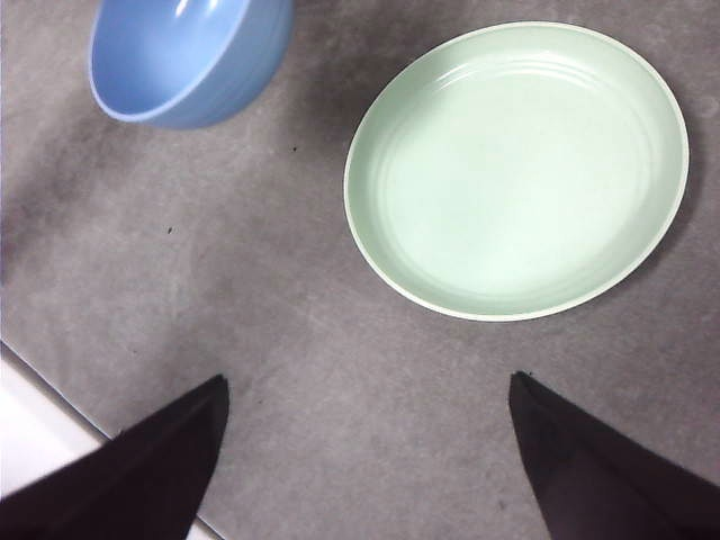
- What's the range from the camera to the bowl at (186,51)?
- Around 34.3 cm
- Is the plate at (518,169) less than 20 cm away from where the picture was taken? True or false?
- False
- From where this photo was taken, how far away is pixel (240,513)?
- Around 31.7 cm
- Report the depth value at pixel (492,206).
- Around 32.5 cm
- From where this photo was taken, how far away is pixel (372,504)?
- Around 29.2 cm
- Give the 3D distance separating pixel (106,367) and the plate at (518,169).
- Around 33.3 cm
